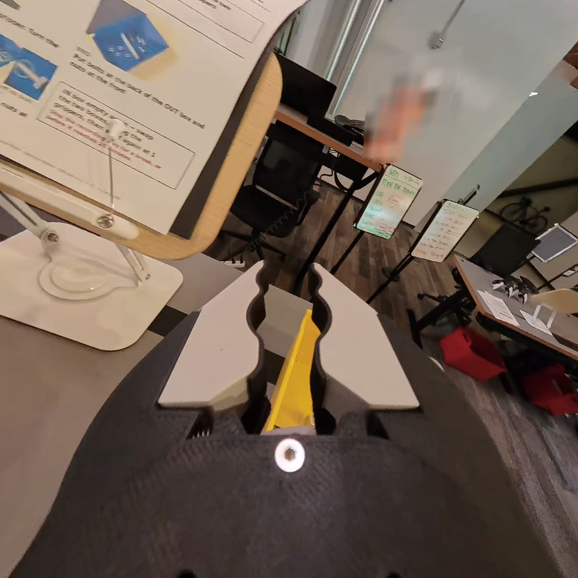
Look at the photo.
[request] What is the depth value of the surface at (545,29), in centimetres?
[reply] 274.3
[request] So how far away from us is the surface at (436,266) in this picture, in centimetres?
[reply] 379.2
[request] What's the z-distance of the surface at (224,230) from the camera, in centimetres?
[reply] 217.2
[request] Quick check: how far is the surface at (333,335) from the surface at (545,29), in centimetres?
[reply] 490.9
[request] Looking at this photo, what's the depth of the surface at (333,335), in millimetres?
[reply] 84
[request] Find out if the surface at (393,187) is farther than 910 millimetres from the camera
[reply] Yes
